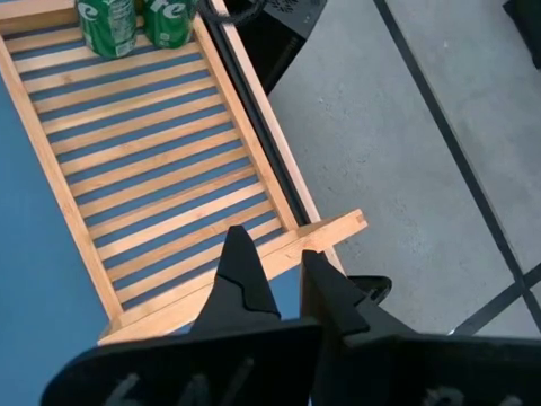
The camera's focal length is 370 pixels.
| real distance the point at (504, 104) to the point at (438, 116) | 0.5 meters |
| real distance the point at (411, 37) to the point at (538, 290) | 1.4 meters |
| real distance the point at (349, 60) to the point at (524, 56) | 1.2 meters |
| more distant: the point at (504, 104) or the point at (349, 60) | the point at (504, 104) |
